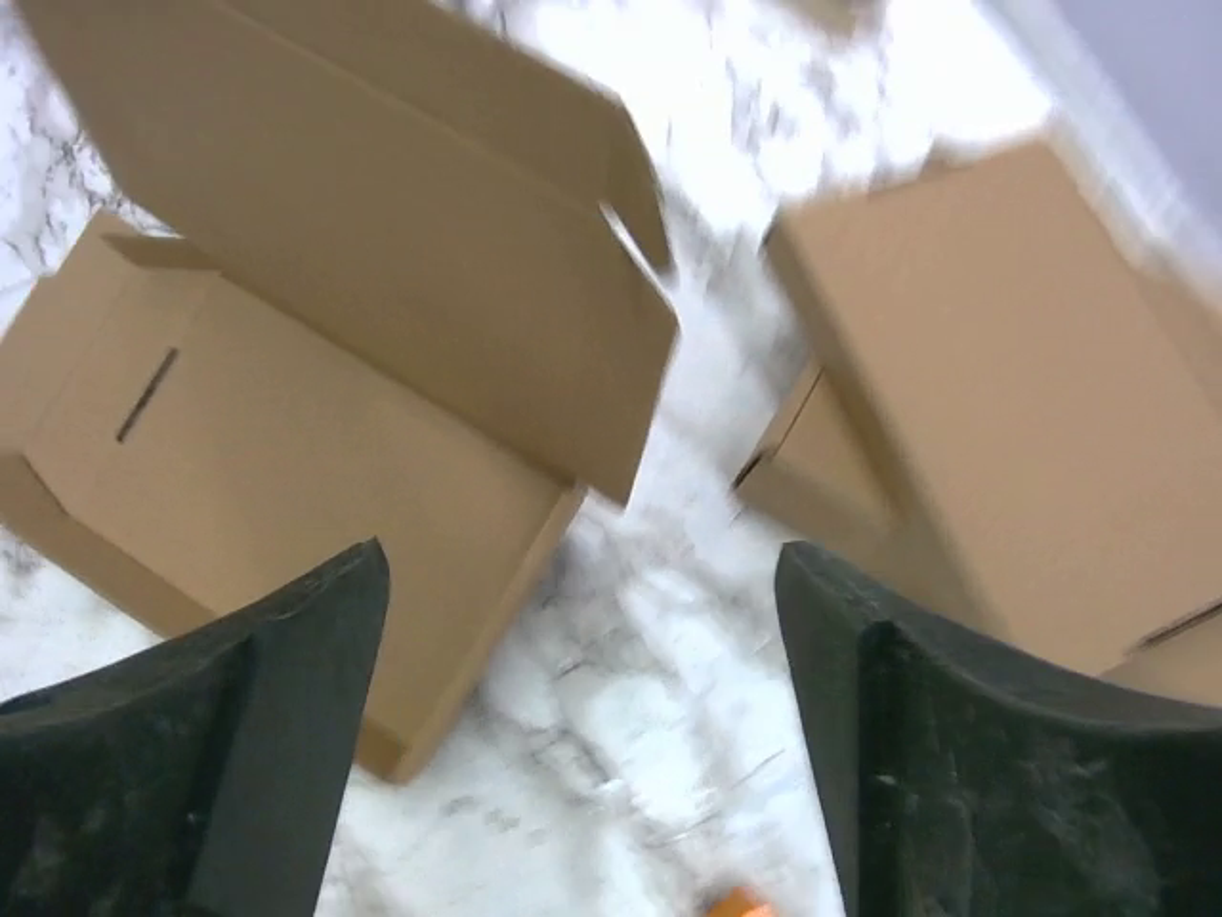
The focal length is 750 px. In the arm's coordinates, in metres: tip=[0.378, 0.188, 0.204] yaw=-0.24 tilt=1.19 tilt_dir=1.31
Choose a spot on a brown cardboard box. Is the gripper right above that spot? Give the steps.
Brown cardboard box: pixel (401, 335)
Going straight down, the gripper lands at: (573, 634)
Offset right in the picture ≈ -0.063 m
Offset up in the picture ≈ 0.098 m
Picture right, in the arm's axes = (cos(yaw), sin(yaw)) = (cos(-0.24), sin(-0.24)) = (0.971, -0.238)
Picture up, in the arm's axes = (-sin(yaw), cos(yaw)) = (0.238, 0.971)
Move = offset right × picture right + offset up × picture up = -0.063 × (0.971, -0.238) + 0.098 × (0.238, 0.971) = (-0.038, 0.110) m
Target = tip + move = (0.378, 0.188) + (-0.038, 0.110) = (0.340, 0.298) m
Distance to move = √((-0.038)² + 0.110²) = 0.116 m
Lined up (within 0.02 m)? 0.116 ≥ 0.02, so no
